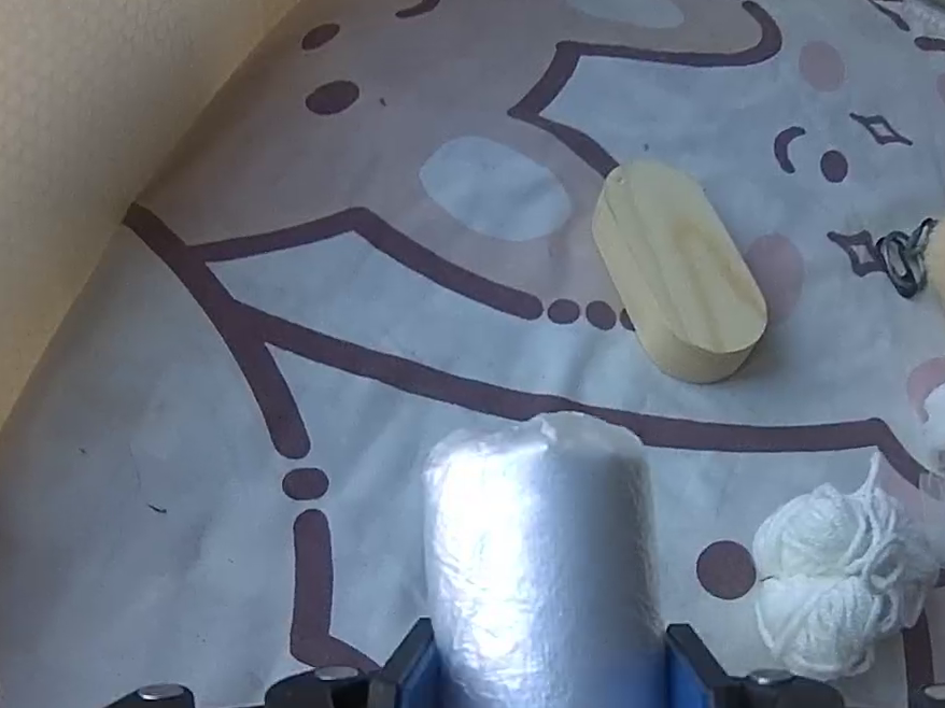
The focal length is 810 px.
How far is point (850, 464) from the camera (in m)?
0.294
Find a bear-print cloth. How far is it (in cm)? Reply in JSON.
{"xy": [356, 268], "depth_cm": 29.6}
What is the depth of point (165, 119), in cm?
30.9
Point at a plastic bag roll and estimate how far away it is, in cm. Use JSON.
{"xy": [536, 511], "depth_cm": 12.7}
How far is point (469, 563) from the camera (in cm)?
13.0
